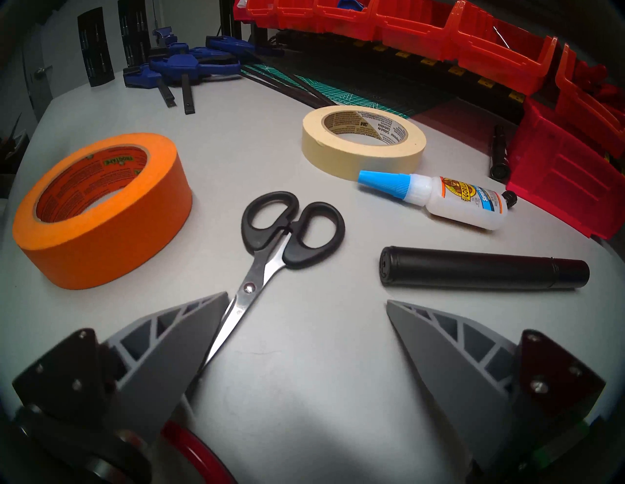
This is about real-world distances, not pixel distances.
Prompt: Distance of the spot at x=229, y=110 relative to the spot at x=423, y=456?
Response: 36.1 cm

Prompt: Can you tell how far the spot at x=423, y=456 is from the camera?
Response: 7.6 cm

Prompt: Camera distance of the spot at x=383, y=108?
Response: 32.0 cm

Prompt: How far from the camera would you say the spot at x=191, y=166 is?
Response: 19.9 cm

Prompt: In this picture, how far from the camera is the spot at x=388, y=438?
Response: 8.2 cm

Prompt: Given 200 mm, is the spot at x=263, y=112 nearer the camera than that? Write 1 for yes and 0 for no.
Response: 0

